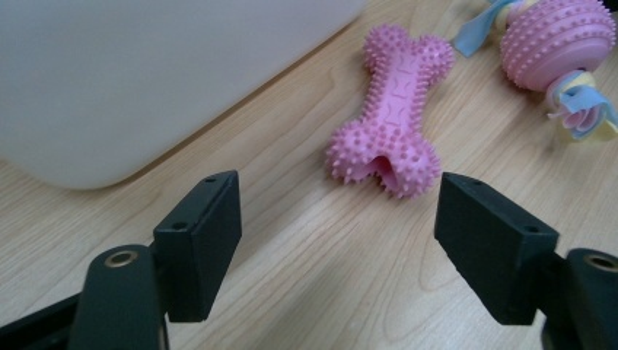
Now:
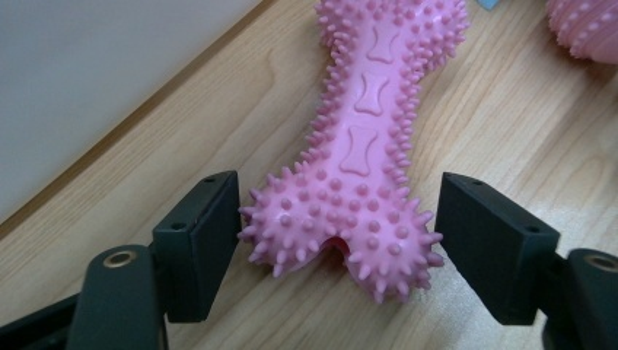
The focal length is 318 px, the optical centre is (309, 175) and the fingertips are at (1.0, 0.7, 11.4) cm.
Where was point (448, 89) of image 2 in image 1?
[441, 99]
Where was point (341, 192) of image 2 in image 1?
[385, 132]
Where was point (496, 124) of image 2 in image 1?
[471, 121]
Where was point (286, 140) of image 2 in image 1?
[342, 118]
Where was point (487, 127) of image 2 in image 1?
[466, 122]
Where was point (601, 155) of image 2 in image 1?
[535, 143]
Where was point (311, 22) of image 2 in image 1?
[356, 54]
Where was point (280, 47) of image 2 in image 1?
[337, 67]
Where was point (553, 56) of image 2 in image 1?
[506, 86]
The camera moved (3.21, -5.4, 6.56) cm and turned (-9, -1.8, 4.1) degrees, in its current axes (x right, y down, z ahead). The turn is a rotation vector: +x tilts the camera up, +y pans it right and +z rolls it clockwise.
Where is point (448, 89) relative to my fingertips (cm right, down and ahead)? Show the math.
Match in image 1: (441, 99)
Lens distortion: small
Without the rotation = (441, 99) rotated by (9, 1.8, -4.1) degrees = (453, 32)
Disparity in y = 32 - 89 = -57 px
Pixels from centre = 32 - 175 = -143 px
Depth = (focal length * move down - pixels from centre * move ahead) / disparity = (318 * (-5.4) - (-143) * 6.56) / (-57) = (-1717.2 - (-938.08)) / (-57) = -779.12 / (-57) = 13.7 cm
Right of the camera = (x - centre x) * depth / focal length = (448 - 309) * 13.7 / 318 = 6.0 cm
Down from the camera = (y - centre y) * depth / focal length = (89 - 175) * 13.7 / 318 = -3.7 cm
From the fingertips = (right, down, depth) - fingertips = (6.0, -3.7, 13.7) - (1.0, 0.7, 11.4) = (5.0, -4.4, 2.3) cm
Is that point where the fingertips would close? no
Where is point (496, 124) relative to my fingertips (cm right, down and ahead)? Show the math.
Match in image 1: (471, 121)
Lens distortion: small
Without the rotation = (471, 121) rotated by (9, 1.8, -4.1) degrees = (485, 54)
Disparity in y = 54 - 124 = -70 px
Pixels from centre = 54 - 175 = -121 px
Depth = (focal length * move down - pixels from centre * move ahead) / disparity = (318 * (-5.4) - (-121) * 6.56) / (-70) = (-1717.2 - (-793.76)) / (-70) = -923.44 / (-70) = 13.2 cm
Right of the camera = (x - centre x) * depth / focal length = (496 - 309) * 13.2 / 318 = 7.8 cm
Down from the camera = (y - centre y) * depth / focal length = (124 - 175) * 13.2 / 318 = -2.1 cm
From the fingertips = (right, down, depth) - fingertips = (7.8, -2.1, 13.2) - (1.0, 0.7, 11.4) = (6.8, -2.8, 1.8) cm
Is that point where the fingertips would close? no
